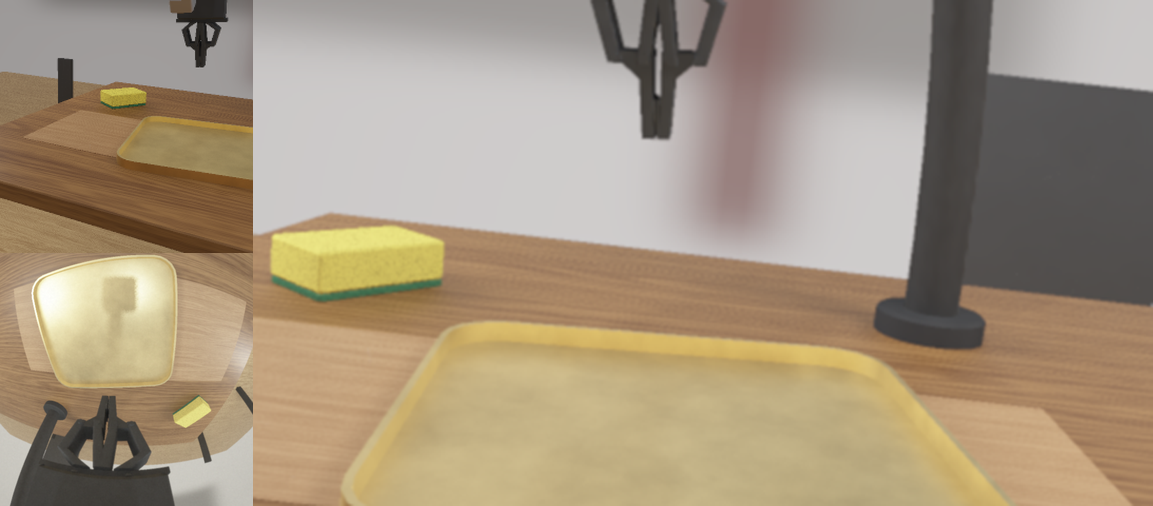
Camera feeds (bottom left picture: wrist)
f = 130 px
Operator: Tell me the sideways offset of the sponge near (191, 412) relative to the end effector.
Robot: Right 0.221 metres.
Operator: find the forward offset of the sponge near (191, 412) from the fingertips along the approach axis
Robot: 0.125 metres.
